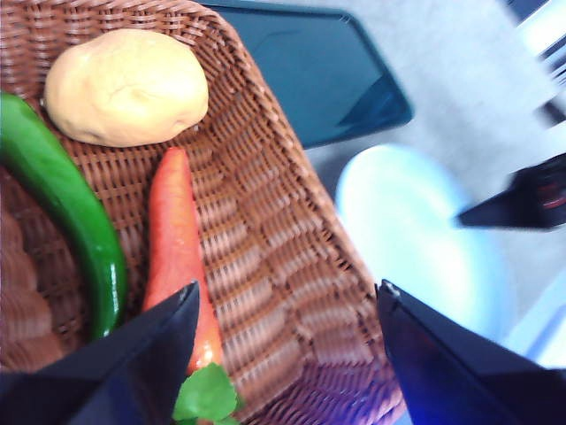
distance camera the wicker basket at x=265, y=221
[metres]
~0.281 m
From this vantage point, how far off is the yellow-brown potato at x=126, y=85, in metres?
~0.218 m
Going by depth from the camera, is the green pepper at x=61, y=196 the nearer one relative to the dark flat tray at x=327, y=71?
yes
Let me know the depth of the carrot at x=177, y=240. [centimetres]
~22.8 cm
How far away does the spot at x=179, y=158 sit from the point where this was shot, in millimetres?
~261 mm
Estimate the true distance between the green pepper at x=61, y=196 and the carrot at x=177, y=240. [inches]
~2.4 in
